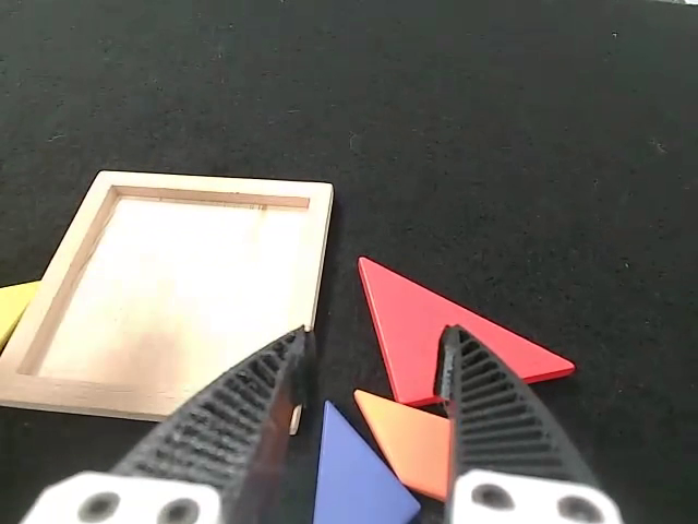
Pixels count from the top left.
d_depth(the point at (61, 28), the point at (507, 246))	0.105 m.
viewer distance to the point at (325, 195)	0.226 m.
farther-by the point at (71, 156) vs the point at (336, 283)	0.048 m.
distance from camera to the point at (670, 465)	0.166 m.
the point at (612, 271) depth	0.205 m.
real distance the point at (612, 271) to the point at (71, 156)	0.264 m.
3D distance between the point at (325, 195) and the point at (336, 283)	0.042 m.
